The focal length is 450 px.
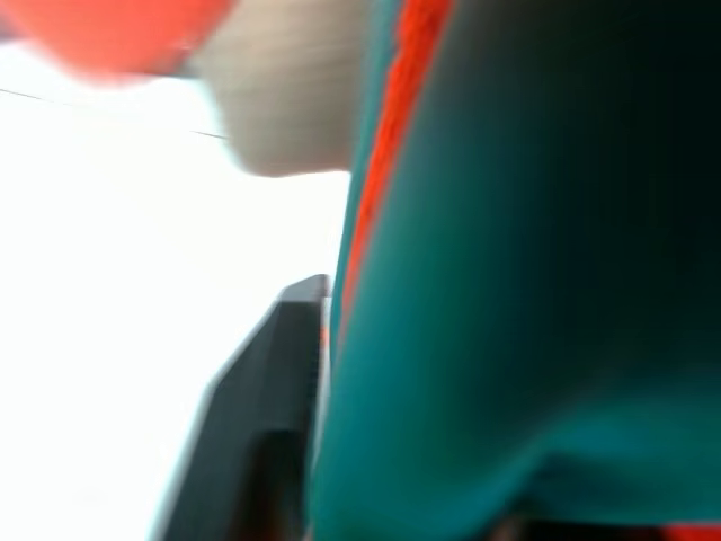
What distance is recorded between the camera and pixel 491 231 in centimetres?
5.7

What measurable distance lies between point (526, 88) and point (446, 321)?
0.031 metres

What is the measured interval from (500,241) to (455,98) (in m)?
0.019

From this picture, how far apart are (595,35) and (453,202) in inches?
0.95

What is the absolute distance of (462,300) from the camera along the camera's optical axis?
0.059m

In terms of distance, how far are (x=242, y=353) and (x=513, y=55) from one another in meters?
0.061

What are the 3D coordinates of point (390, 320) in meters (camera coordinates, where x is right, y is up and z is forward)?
(0.005, -0.007, 0.062)

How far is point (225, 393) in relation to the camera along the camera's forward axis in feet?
0.229

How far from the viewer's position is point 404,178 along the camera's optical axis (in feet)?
0.197

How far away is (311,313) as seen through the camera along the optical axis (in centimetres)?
8.2

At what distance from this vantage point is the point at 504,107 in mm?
56

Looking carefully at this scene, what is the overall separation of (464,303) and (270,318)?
0.041m

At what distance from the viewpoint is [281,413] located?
0.065 meters

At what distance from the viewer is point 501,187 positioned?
0.057 metres

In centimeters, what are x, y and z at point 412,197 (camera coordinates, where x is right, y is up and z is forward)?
(0.8, 1.0, 6.1)

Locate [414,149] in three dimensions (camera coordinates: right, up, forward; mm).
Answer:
(8, 16, 59)

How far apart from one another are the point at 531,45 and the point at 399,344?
4.1cm

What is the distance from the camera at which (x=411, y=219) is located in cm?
6.1
